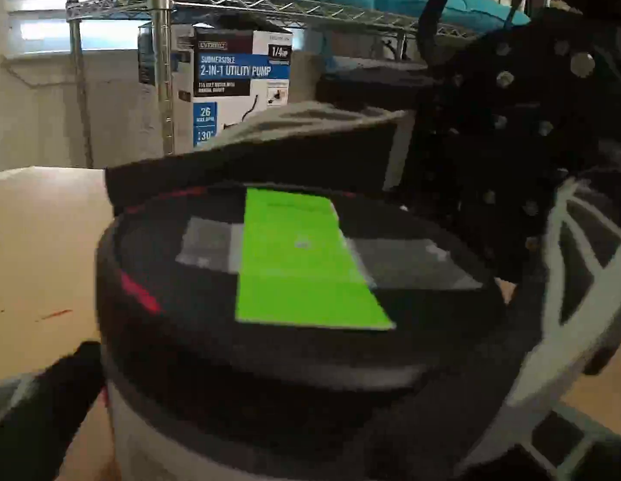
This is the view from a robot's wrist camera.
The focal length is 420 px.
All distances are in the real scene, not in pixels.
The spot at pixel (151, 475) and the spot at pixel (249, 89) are 72.2 centimeters apart.
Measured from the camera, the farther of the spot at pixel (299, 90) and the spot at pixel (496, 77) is the spot at pixel (299, 90).
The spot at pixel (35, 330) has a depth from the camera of 15.9 centimeters.
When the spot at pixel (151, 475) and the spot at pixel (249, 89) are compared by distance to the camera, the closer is the spot at pixel (151, 475).
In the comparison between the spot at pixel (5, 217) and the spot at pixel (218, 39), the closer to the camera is the spot at pixel (5, 217).
